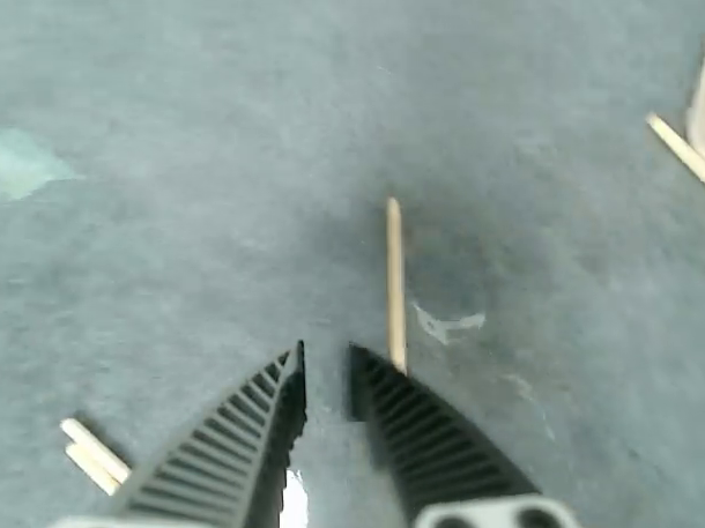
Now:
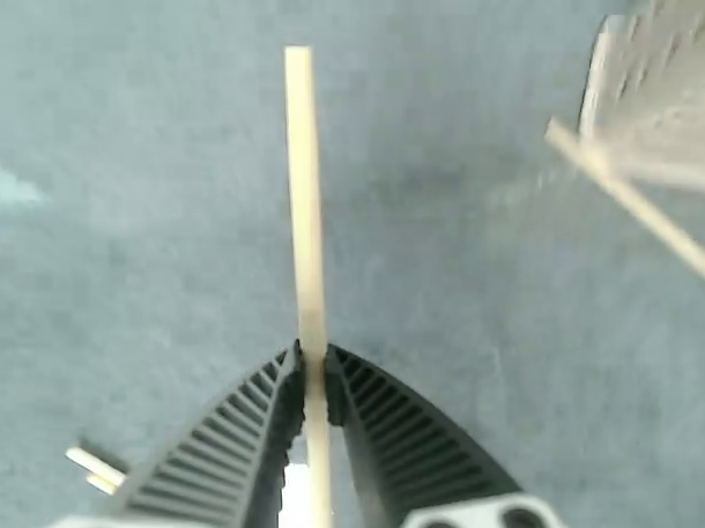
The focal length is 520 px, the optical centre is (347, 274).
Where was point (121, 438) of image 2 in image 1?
[126, 417]
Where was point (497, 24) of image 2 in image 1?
[604, 2]
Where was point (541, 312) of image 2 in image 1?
[626, 327]
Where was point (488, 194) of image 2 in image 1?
[577, 186]
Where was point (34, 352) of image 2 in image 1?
[40, 307]
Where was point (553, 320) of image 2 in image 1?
[638, 338]
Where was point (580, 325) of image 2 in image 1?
[670, 347]
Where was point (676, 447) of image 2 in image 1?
out of view
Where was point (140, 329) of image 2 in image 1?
[164, 295]
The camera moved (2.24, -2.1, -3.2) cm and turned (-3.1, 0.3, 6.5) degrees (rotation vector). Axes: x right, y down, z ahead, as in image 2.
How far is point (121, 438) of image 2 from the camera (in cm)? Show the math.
Same point in image 1: (126, 417)
Lens distortion: small
With the camera's turn undone = (126, 417) rotated by (3.1, -0.3, -6.5) degrees = (142, 411)
Parallax in y = 411 - 438 = -27 px
Pixels from centre = 411 - 274 = 137 px
Depth = (focal length * move down - pixels from centre * move ahead) / parallax = (520 * (-2.1) - 137 * (-3.2)) / (-27) = (-1092 - (-438.4)) / (-27) = -653.6 / (-27) = 24.2 cm
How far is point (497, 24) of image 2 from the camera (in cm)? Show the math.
Same point in image 1: (604, 2)
Lens distortion: small
With the camera's turn undone = (604, 2) rotated by (3.1, -0.3, -6.5) degrees = (574, -63)
Parallax in y = -63 - 24 = -87 px
Pixels from centre = -63 - 274 = -337 px
Depth = (focal length * move down - pixels from centre * move ahead) / parallax = (520 * (-2.1) - (-337) * (-3.2)) / (-87) = (-1092 - 1078.4) / (-87) = -2170.4 / (-87) = 24.9 cm
